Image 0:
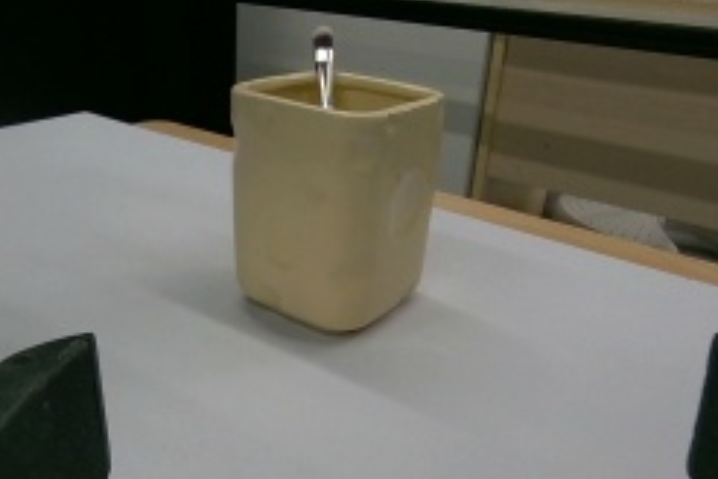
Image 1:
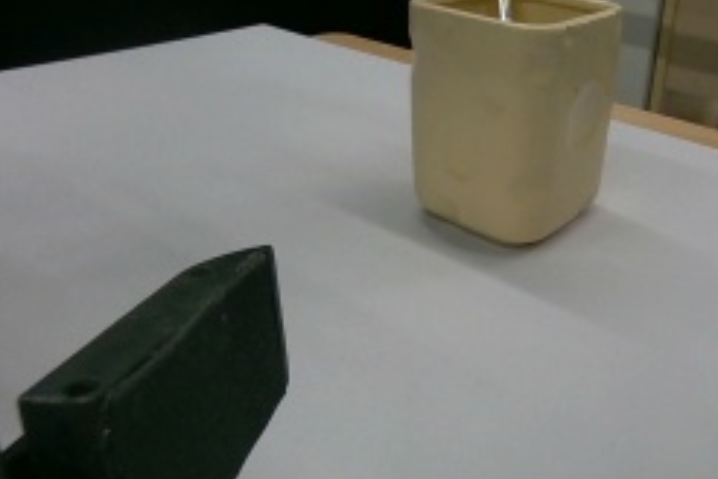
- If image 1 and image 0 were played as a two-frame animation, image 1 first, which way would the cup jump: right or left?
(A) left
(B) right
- (A) left
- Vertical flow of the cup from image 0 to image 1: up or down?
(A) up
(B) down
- (A) up
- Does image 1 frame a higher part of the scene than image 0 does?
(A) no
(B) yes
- (A) no
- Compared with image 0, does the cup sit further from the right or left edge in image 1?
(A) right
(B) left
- (B) left
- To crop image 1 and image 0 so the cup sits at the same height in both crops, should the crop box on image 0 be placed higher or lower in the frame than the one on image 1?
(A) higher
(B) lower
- (B) lower
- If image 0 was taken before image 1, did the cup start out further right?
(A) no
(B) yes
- (A) no
